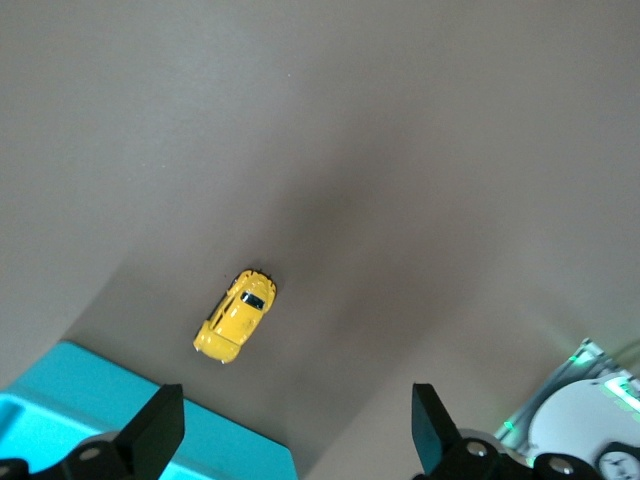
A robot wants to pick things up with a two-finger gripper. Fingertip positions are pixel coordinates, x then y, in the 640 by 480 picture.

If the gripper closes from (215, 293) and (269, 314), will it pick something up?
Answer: Yes

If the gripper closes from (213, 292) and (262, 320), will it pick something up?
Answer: Yes

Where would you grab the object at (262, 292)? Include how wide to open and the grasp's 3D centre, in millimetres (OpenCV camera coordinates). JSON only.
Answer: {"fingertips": [[210, 299], [259, 325]], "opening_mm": 61, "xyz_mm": [-94, 73, 415]}

